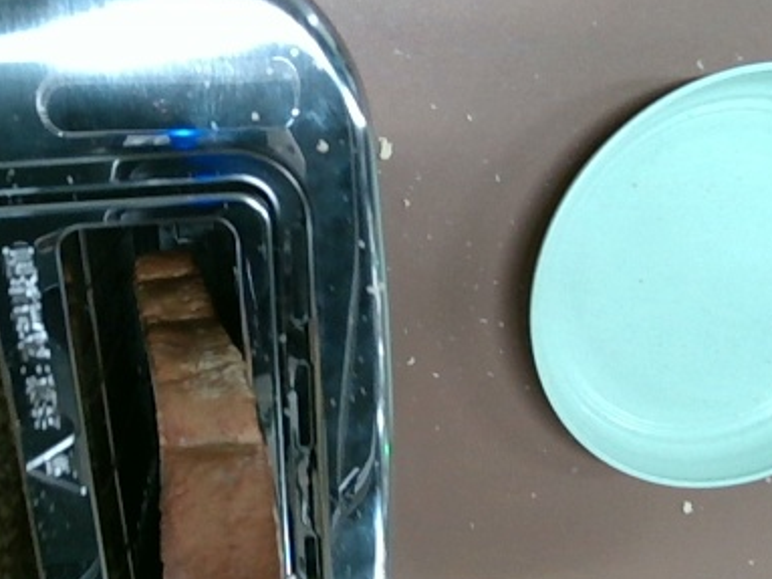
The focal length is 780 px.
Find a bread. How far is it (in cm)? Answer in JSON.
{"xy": [218, 535], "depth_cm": 12.6}
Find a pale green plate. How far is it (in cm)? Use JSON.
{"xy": [730, 295], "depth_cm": 36.9}
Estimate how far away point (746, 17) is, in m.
0.336
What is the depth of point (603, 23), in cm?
33.1
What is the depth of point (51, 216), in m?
0.153
